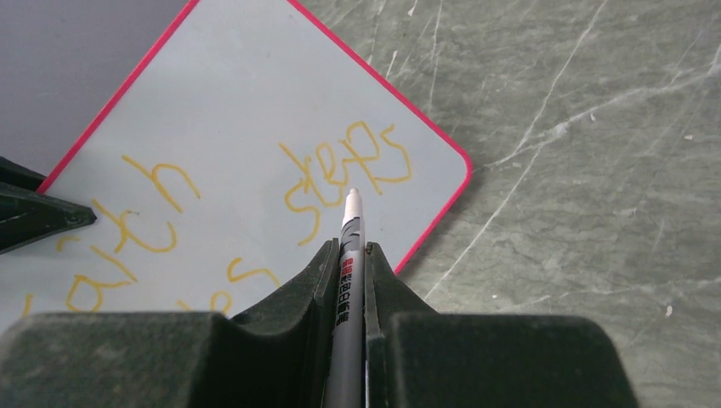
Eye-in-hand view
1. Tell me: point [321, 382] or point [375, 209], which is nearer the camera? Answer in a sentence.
Of point [321, 382] and point [375, 209], the one in front from the camera's view is point [321, 382].
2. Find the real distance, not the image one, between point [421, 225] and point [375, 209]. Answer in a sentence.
distance from point [421, 225] to point [375, 209] is roughly 2.0 in
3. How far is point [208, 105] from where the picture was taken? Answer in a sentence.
Point [208, 105] lies at roughly 12.7 in from the camera.
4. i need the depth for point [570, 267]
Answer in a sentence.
In this image, the depth of point [570, 267] is roughly 12.7 in.
